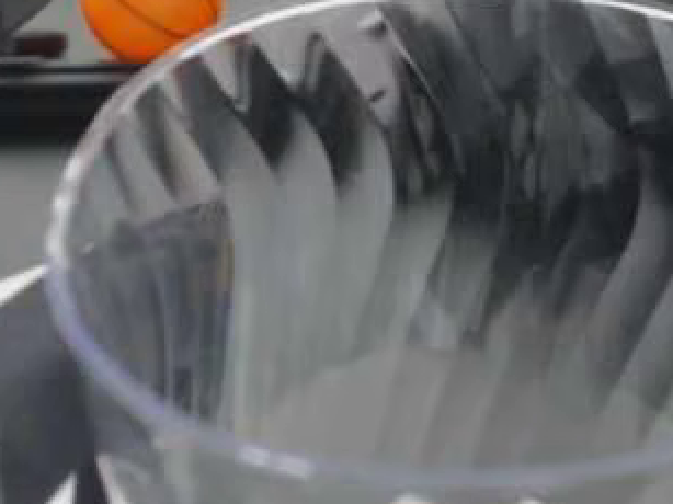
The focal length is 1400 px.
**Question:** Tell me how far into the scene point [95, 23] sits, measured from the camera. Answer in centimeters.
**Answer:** roughly 62.8 centimeters

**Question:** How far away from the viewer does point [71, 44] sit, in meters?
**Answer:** roughly 0.672 meters

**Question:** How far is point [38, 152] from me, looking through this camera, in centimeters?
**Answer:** roughly 60.4 centimeters

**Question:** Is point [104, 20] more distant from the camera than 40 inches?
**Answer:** no

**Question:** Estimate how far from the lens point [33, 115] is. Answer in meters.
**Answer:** roughly 0.627 meters

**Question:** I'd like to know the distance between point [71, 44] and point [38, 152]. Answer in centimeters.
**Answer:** roughly 8.8 centimeters

